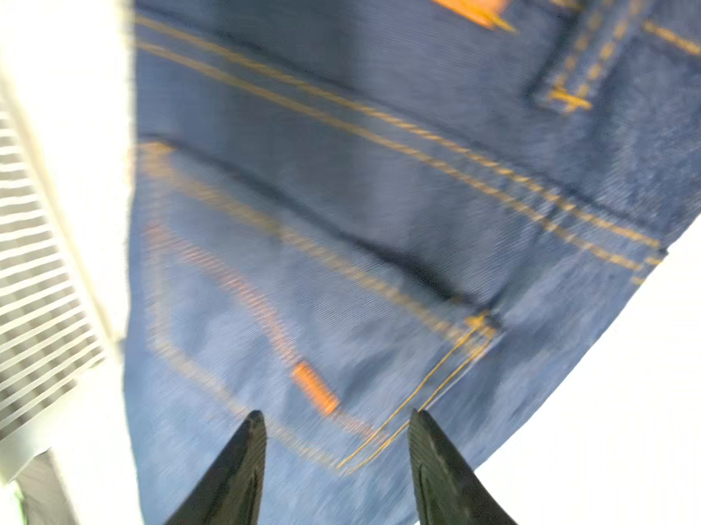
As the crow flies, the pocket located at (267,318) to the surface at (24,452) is 7.8 inches.
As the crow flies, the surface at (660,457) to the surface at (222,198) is 8.2 inches.
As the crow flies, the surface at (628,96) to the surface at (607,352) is 3.1 inches.
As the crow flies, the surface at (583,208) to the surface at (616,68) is 1.4 inches.
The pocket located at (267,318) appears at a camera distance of 6.4 inches.
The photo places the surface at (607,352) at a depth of 4.5 inches.
